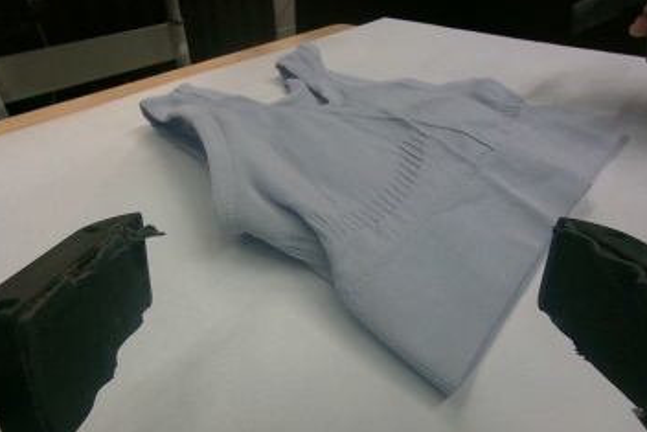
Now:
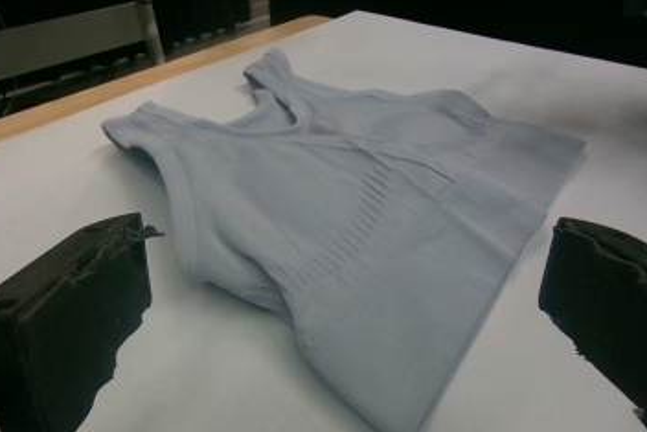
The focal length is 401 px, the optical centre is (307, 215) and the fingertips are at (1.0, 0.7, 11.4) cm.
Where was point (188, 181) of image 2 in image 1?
[226, 139]
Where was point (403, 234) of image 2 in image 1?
[442, 195]
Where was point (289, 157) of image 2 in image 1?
[325, 123]
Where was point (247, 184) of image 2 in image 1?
[283, 146]
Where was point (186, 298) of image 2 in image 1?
[221, 254]
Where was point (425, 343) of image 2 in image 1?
[468, 296]
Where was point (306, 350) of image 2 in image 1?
[345, 295]
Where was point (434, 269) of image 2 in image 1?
[475, 228]
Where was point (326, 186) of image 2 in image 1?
[362, 150]
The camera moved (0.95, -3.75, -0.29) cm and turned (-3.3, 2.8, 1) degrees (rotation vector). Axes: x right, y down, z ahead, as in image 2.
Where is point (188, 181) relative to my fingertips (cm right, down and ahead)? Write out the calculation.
In image 1: (226, 139)
Lens distortion: small
Corrected for the turn = (226, 139) rotated by (3.3, -2.8, -1) degrees = (203, 115)
Parallax in y = 115 - 181 = -66 px
Pixels from centre = 115 - 215 = -100 px
Depth = (focal length · move down - pixels from centre · move ahead) / parallax = (401 · (-3.75) - (-100) · (-0.29)) / (-66) = (-1503.75 - 29) / (-66) = -1532.75 / (-66) = 23.2 cm
Right of the camera = (x - centre x) · depth / focal length = (188 - 307) · 23.2 / 401 = -6.9 cm
Down from the camera = (y - centre y) · depth / focal length = (181 - 215) · 23.2 / 401 = -2.0 cm
From the fingertips = (right, down, depth) - fingertips = (-6.9, -2.0, 23.2) - (1.0, 0.7, 11.4) = (-7.9, -2.7, 11.8) cm
Would the fingertips close on that exact spot? no
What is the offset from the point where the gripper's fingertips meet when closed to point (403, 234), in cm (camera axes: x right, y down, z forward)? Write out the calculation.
In image 1: (442, 195)
Lens distortion: small
Corrected for the turn = (442, 195) rotated by (3.3, -2.8, -1) degrees = (421, 170)
Parallax in y = 170 - 234 = -64 px
Pixels from centre = 170 - 215 = -45 px
Depth = (focal length · move down - pixels from centre · move ahead) / parallax = (401 · (-3.75) - (-45) · (-0.29)) / (-64) = (-1503.75 - 13.05) / (-64) = -1516.8 / (-64) = 23.7 cm
Right of the camera = (x - centre x) · depth / focal length = (403 - 307) · 23.7 / 401 = 5.7 cm
Down from the camera = (y - centre y) · depth / focal length = (234 - 215) · 23.7 / 401 = 1.1 cm
From the fingertips = (right, down, depth) - fingertips = (5.7, 1.1, 23.7) - (1.0, 0.7, 11.4) = (4.7, 0.4, 12.3) cm
Would the fingertips close on that exact spot? no
